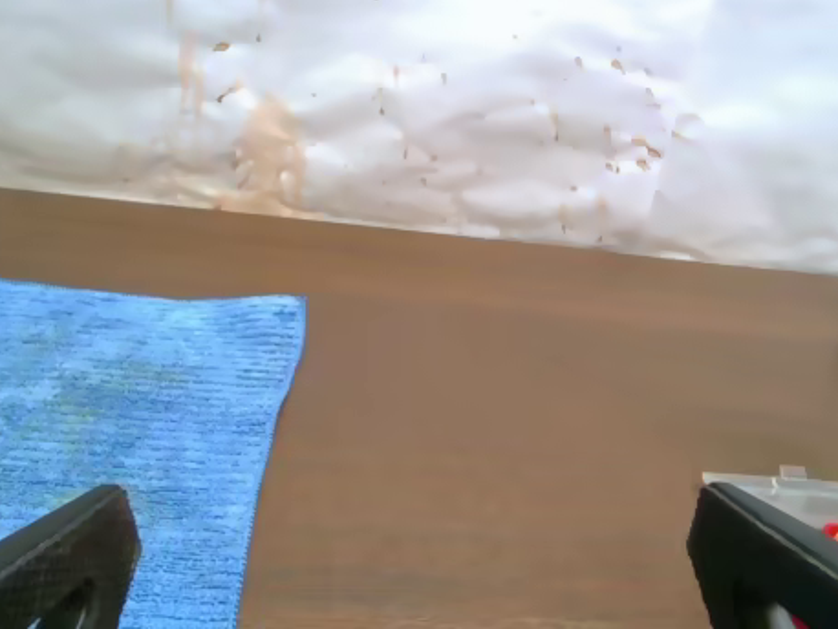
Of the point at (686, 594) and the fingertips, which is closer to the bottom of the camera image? the point at (686, 594)
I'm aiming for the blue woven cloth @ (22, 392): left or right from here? left
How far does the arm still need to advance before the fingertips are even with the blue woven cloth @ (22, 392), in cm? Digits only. 20.3
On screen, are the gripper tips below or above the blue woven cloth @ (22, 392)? below
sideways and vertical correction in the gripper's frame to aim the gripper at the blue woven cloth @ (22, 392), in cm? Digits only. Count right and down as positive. -23.7, 13.0
